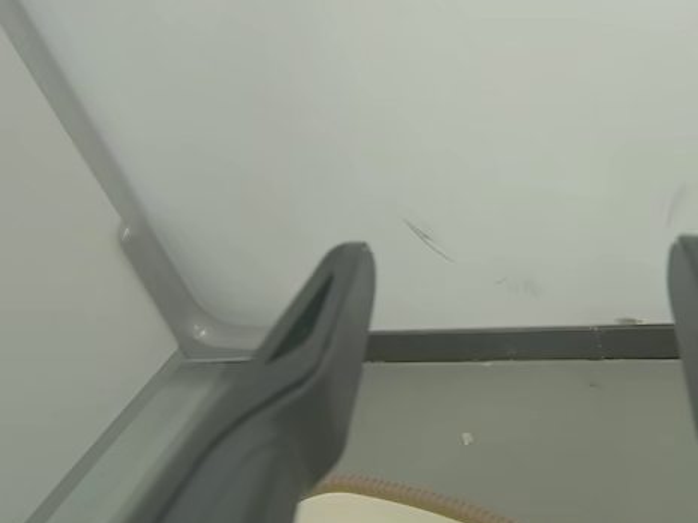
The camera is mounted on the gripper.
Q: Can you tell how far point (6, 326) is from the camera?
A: It's roughly 73.9 cm from the lens.
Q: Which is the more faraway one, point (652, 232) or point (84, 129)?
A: Point (84, 129) lies farther out.
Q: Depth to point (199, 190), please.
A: The camera is 81.1 cm from point (199, 190).
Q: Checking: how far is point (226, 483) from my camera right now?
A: Point (226, 483) sits about 7.4 cm away.
